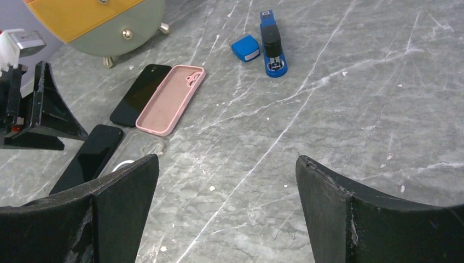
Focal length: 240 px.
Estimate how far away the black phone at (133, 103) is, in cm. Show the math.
Physical size ≈ 14.7 cm
Opposite edges: (120, 125), (158, 64)
Apparent size = √((158 - 120)² + (125 - 64)²) = 72 px
Distance from the camera = focal length · physical size / apparent size = 240 · 14.7 / 72 = 49.0 cm
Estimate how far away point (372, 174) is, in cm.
27.9
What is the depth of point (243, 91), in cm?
40.3
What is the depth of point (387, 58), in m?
0.36
